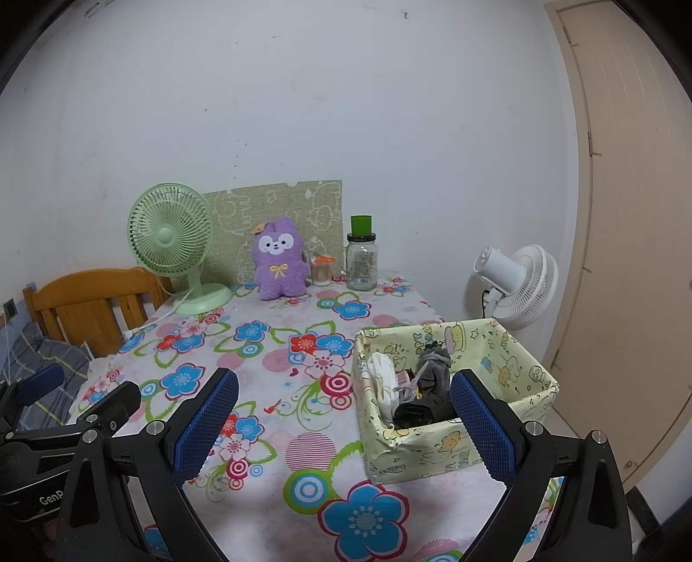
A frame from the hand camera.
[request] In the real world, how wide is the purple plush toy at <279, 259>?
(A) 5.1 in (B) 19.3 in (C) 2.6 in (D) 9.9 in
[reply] (A) 5.1 in
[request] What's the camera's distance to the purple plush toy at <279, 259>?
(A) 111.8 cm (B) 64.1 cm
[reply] (B) 64.1 cm
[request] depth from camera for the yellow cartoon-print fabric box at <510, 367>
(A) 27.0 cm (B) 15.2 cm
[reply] (A) 27.0 cm
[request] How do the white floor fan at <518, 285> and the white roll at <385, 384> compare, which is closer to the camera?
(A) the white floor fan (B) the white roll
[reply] (B) the white roll
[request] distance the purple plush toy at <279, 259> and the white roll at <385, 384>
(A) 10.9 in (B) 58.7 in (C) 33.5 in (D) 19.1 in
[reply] (D) 19.1 in
